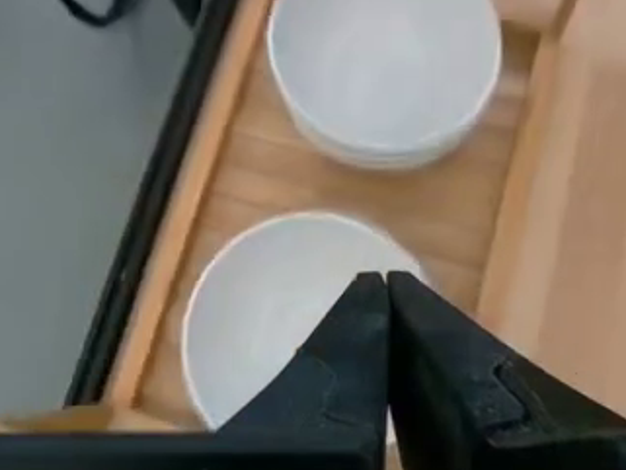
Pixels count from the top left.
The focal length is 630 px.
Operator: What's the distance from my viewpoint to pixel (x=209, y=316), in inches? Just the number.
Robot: 15.7
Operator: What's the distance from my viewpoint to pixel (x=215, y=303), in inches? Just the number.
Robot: 15.9
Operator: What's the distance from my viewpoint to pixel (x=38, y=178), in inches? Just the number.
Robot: 57.9
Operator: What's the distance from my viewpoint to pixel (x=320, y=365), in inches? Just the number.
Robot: 2.9
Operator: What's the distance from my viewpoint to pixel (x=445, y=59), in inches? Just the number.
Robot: 17.0
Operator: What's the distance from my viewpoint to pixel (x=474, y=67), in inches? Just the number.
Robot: 16.3
